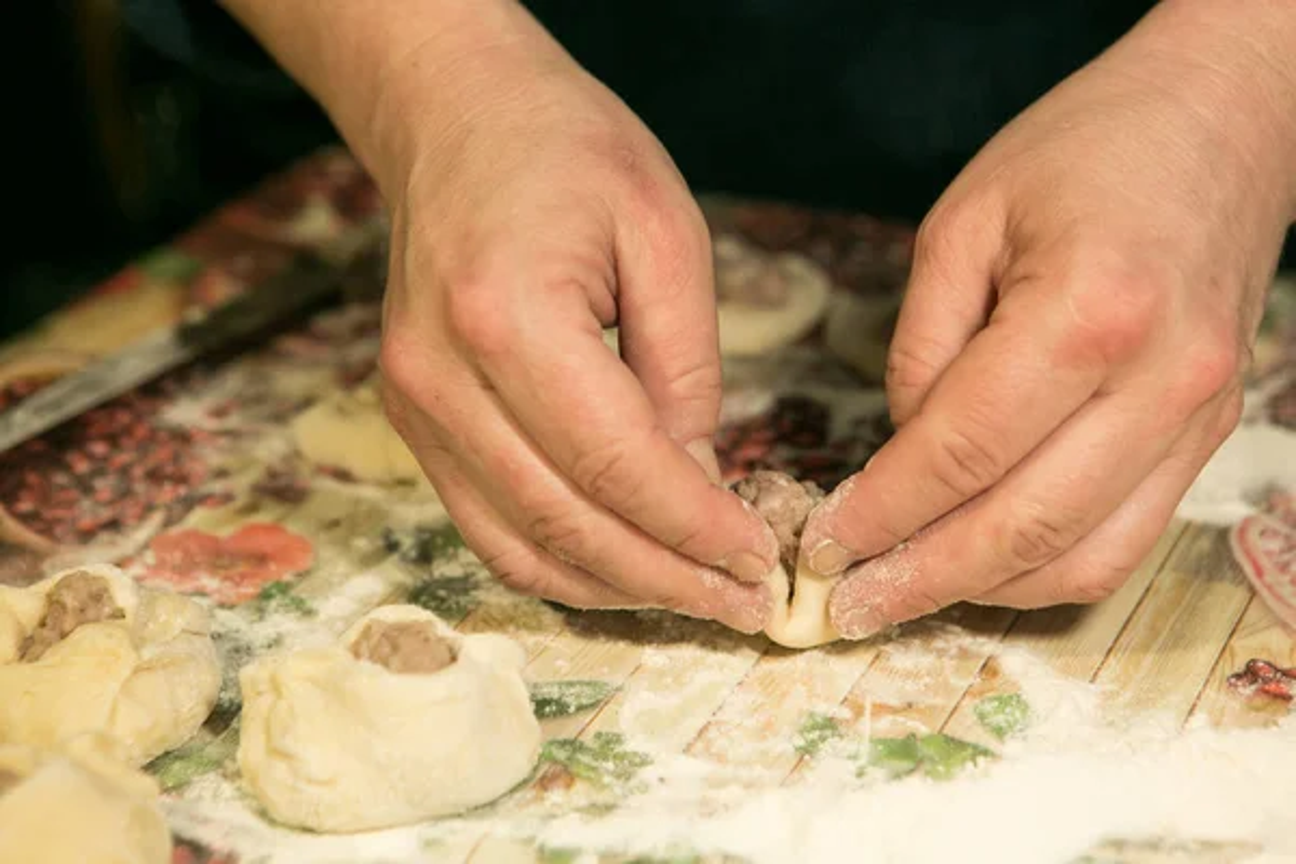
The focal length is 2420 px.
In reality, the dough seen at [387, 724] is 6.3 cm wide.
